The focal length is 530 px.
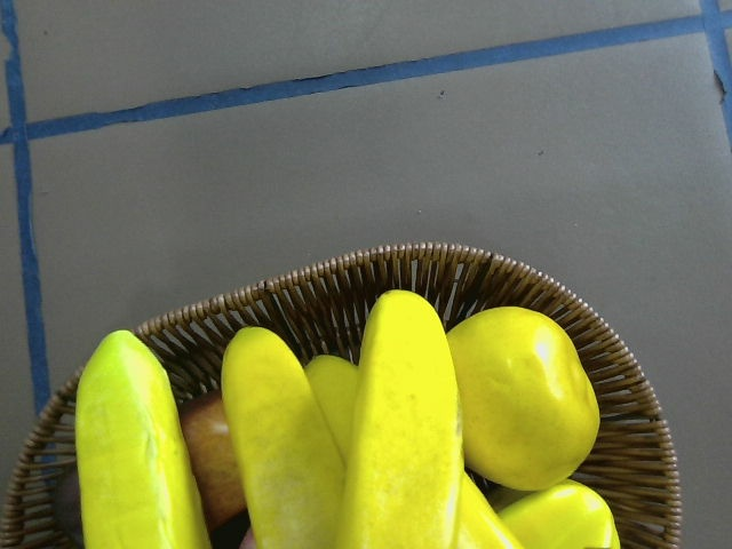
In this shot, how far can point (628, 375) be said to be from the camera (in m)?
0.246

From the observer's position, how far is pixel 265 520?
0.178 metres

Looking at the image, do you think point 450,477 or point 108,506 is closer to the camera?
point 450,477

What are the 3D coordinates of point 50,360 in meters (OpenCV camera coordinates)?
(-0.175, 0.049, 0.293)

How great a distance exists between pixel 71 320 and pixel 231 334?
4.08 inches

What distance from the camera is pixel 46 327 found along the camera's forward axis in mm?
294

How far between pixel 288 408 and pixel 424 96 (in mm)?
192

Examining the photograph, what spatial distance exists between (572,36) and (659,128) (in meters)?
0.072

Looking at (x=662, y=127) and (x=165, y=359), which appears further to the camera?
(x=662, y=127)

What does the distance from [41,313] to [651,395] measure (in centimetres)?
31.8

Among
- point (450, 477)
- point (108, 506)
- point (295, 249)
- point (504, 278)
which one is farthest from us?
point (295, 249)

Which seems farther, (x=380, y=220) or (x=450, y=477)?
(x=380, y=220)

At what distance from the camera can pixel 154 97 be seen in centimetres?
30.3

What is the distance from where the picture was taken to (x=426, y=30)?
30.3 cm

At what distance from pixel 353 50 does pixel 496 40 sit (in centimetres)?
8.2

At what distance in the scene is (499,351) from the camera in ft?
0.707

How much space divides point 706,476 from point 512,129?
0.214m

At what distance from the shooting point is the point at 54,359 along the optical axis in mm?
293

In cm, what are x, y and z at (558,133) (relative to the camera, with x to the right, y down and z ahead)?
(10.7, -7.8, 29.6)

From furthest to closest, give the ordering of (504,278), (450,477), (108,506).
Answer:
(504,278)
(108,506)
(450,477)

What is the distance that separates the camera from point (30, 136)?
303 millimetres

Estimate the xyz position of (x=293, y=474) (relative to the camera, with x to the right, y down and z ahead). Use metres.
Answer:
(-0.026, 0.070, 0.184)

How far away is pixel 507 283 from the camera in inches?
9.89
